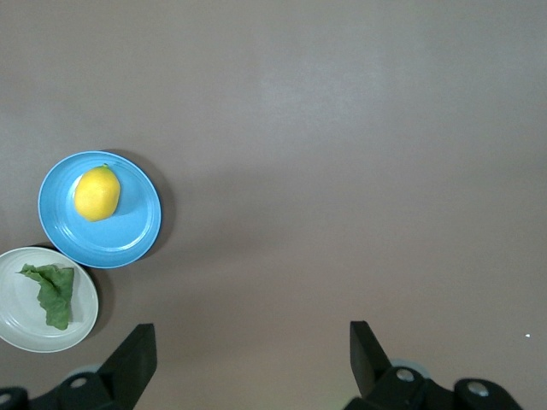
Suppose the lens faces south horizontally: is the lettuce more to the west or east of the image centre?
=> East
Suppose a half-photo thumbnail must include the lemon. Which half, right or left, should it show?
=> Left
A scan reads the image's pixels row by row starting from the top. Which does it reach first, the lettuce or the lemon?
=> The lemon
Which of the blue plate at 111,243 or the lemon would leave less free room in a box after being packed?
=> The blue plate
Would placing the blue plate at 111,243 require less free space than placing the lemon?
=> No
